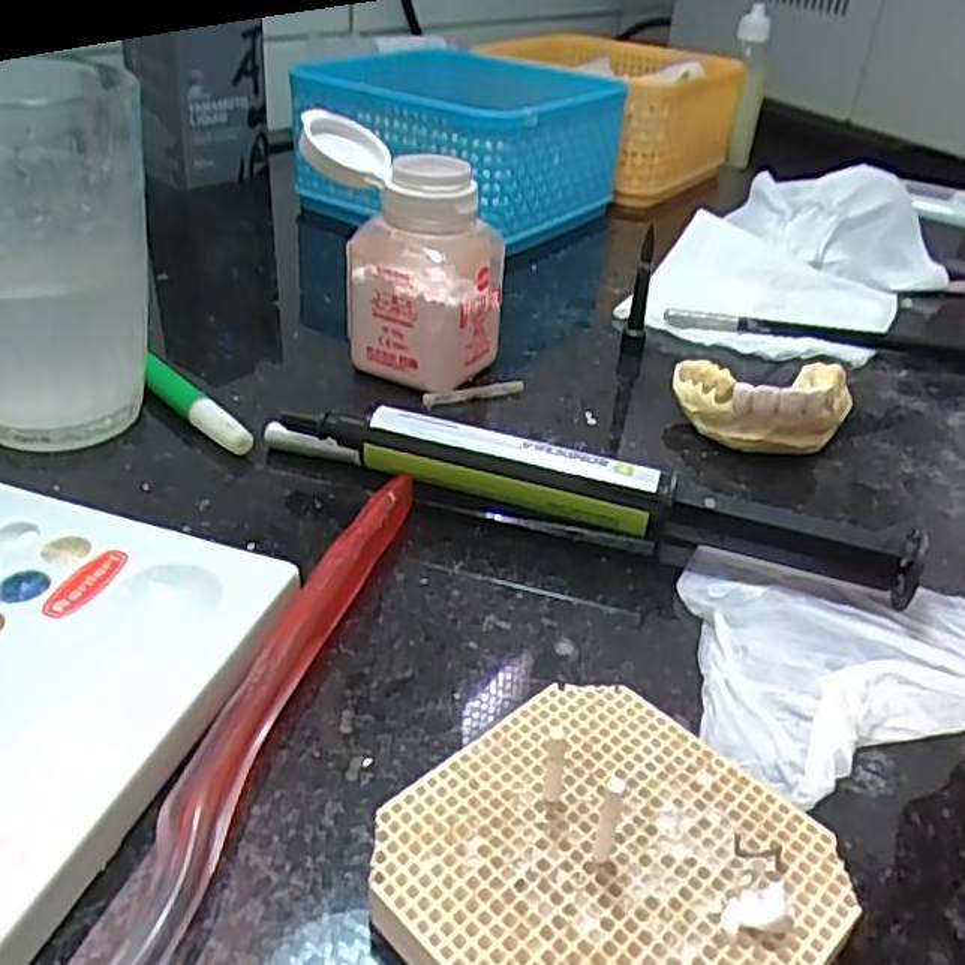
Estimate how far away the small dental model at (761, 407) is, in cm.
28.4
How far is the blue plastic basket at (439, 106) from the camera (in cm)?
46.2
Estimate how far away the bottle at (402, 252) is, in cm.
30.0
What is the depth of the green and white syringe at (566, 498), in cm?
23.4
